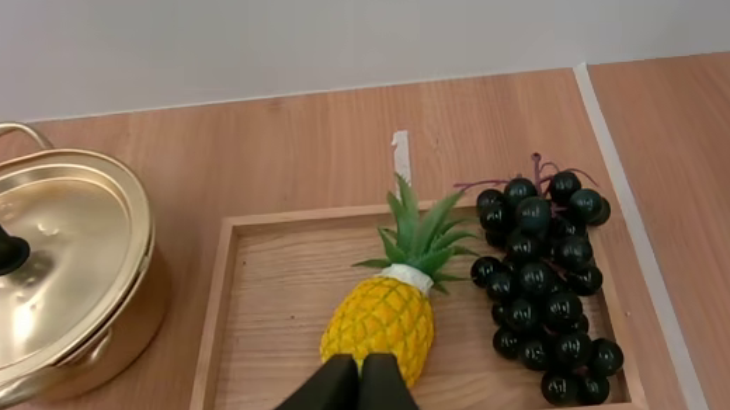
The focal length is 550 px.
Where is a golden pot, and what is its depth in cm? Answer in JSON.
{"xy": [69, 273], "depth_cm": 31.7}
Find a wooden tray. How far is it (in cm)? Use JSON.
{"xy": [284, 273], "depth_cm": 38.1}
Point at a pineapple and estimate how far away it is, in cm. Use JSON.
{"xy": [383, 316], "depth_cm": 29.5}
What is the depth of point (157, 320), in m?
0.365
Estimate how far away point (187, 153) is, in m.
0.464
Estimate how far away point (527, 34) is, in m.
0.458
